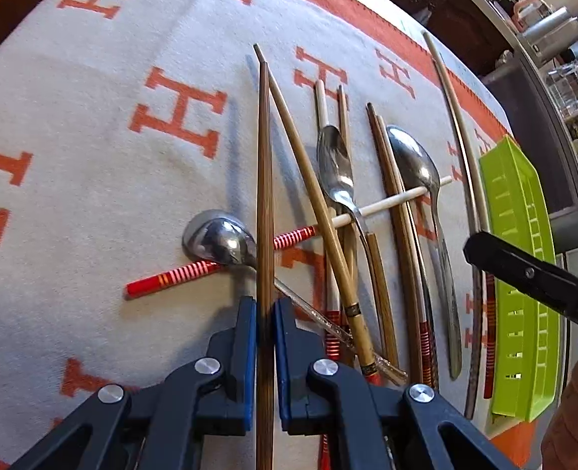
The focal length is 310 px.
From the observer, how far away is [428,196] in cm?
22.5

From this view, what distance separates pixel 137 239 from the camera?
0.12 m

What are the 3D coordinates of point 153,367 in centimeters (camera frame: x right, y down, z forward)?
(-5.3, 5.4, 10.8)

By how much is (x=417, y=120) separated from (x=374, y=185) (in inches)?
4.33

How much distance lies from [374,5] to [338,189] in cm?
32.6

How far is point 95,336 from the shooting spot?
0.10m

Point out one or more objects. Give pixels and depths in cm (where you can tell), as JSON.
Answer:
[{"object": "green tray", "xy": [518, 290]}, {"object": "brown chopstick", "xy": [264, 190], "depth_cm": 13.7}]

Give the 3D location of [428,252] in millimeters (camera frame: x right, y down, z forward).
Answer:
(101, 13, 208)

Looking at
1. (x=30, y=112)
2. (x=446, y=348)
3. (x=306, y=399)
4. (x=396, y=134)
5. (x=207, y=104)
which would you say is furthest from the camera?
(x=396, y=134)

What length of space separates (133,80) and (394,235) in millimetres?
180

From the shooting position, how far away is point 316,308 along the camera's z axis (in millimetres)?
151

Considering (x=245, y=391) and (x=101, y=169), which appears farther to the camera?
(x=101, y=169)

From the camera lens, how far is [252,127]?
0.525ft

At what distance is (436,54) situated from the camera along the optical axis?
347 millimetres

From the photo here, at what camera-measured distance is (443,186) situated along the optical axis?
0.24 m

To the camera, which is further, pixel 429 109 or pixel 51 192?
pixel 429 109

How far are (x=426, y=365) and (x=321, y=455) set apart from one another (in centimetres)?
8.9

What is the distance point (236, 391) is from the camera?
7.2 centimetres
